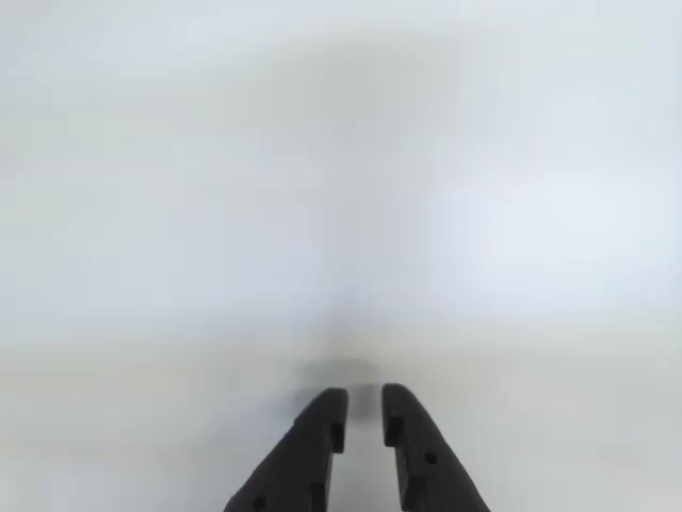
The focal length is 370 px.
Any idea how far the surface at (499,240) is from the surface at (481,99)?
1. 4 inches 2. 2 inches
-> 2
Any idea how far the surface at (447,168) is from the surface at (555,495)?
1. 2 inches 2. 4 inches 3. 1 inch
-> 2
Any idea how far the surface at (665,307) is from the surface at (402,268)?
1. 7 inches 2. 3 inches
-> 2
i need the depth for the surface at (438,260)
1. 9 inches 2. 5 inches 3. 3 inches
-> 2
What is the depth value of the surface at (447,168)? Round it.
-> 5 inches
